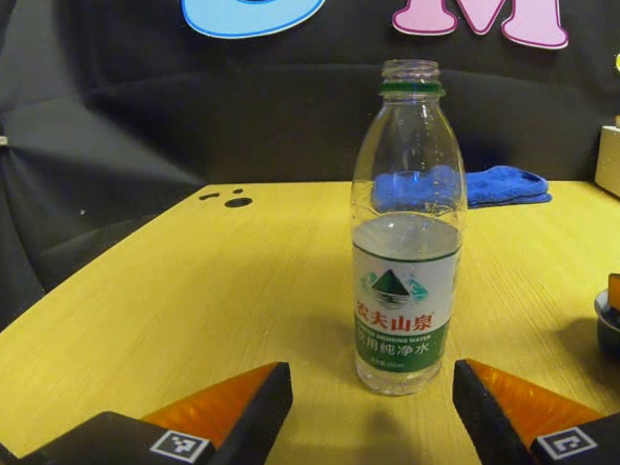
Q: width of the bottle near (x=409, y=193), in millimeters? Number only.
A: 55
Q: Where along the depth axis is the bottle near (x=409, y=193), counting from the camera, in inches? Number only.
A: 5.8
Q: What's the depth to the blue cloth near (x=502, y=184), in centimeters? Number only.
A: 55.8
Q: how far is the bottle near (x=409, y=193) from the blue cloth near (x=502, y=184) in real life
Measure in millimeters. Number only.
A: 473
